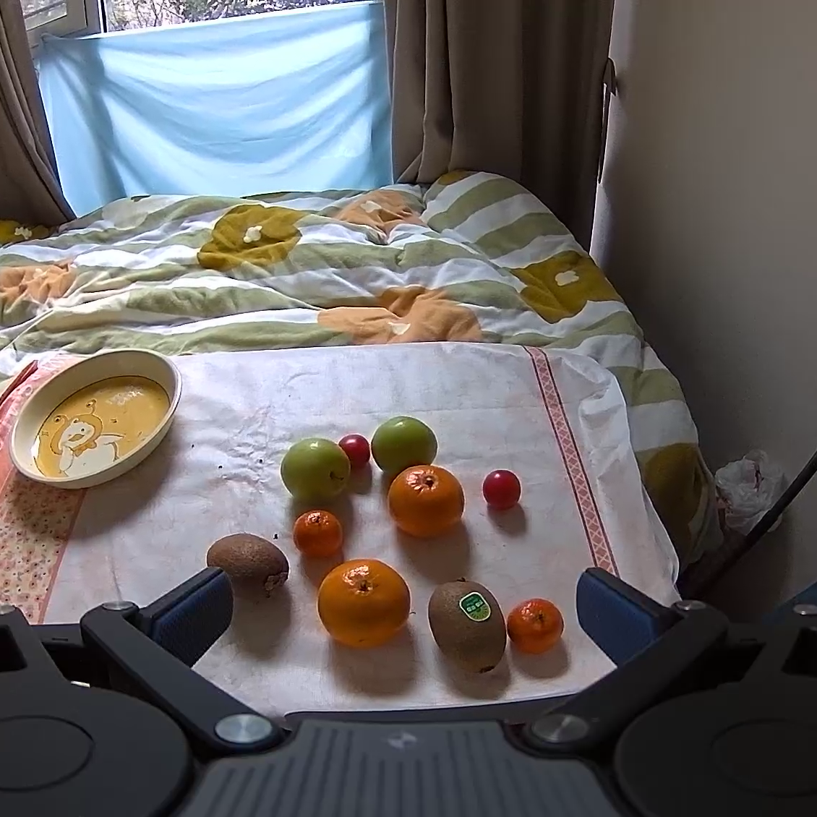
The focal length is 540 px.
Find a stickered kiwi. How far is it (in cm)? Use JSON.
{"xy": [466, 624], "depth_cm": 34.7}
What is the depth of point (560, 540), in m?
0.43
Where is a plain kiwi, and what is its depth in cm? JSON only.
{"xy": [248, 562], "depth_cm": 37.3}
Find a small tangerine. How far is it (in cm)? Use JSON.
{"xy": [318, 532], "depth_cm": 41.4}
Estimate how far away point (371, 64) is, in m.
1.24
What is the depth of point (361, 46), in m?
1.20
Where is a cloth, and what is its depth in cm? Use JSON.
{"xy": [450, 391], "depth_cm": 56.6}
